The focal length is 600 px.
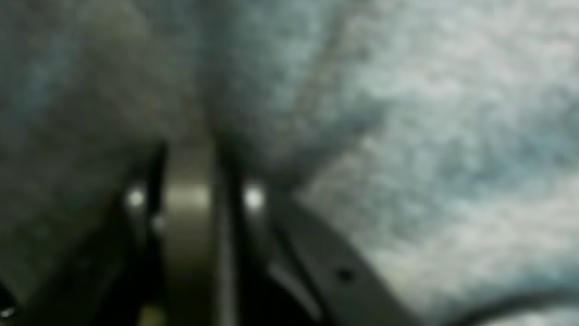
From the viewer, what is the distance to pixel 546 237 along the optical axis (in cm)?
10.9

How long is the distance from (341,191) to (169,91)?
0.04 m

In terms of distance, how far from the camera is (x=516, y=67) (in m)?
0.12

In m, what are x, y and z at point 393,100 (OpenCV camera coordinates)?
(0.019, -0.011, 0.116)

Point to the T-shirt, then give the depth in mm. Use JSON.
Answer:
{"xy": [497, 55], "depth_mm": 117}

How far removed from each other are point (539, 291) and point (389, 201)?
30mm

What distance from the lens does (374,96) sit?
117mm

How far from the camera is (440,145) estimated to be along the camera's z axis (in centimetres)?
11.4

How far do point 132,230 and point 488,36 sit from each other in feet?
0.24

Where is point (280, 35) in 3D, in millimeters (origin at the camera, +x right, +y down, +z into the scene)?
(-2, -26, 126)

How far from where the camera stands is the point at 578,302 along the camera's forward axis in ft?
0.35

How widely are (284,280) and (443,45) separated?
57 millimetres

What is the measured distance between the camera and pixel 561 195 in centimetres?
11.2

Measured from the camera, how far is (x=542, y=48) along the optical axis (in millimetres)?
115

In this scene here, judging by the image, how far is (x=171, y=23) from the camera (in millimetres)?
129
